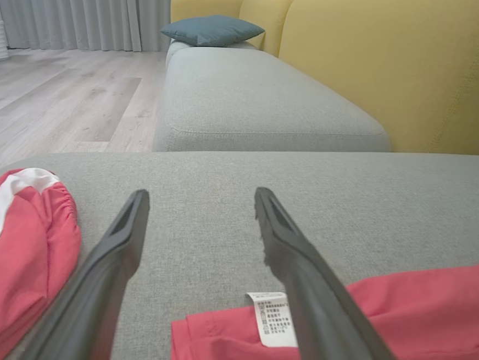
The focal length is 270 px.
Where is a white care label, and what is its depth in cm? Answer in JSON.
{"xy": [274, 323], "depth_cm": 17.0}
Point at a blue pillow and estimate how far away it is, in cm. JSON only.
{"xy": [216, 30], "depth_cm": 153.1}
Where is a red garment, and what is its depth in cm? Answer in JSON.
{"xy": [470, 312], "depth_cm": 17.4}
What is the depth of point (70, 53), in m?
3.18
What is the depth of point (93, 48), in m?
3.39
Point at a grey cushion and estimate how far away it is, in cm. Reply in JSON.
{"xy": [243, 104], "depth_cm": 65.1}
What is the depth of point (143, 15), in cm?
326.9
